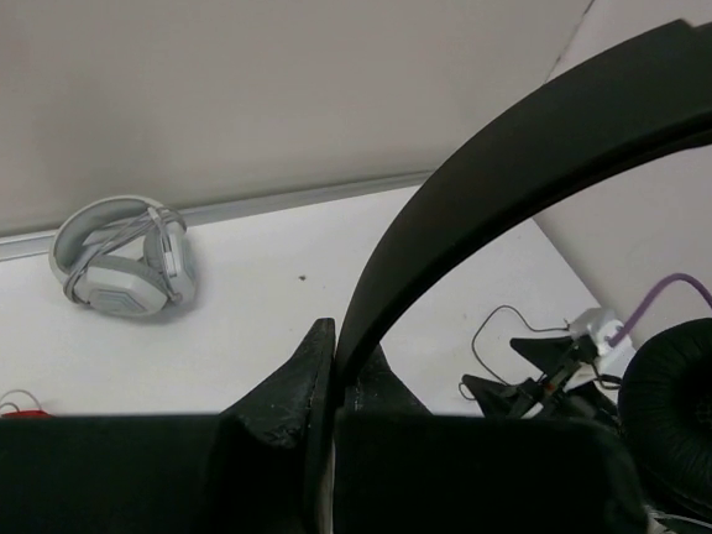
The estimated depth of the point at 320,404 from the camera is 87 mm.
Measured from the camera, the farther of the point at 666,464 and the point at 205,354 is the point at 205,354.
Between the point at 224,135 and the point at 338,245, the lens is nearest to the point at 224,135.
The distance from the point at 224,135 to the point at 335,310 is 312 mm.
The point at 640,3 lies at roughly 746 mm from the camera.
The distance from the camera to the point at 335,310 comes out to 759 mm.
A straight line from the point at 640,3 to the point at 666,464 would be 835 mm long.
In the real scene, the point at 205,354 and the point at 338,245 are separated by 293 mm, point to point.
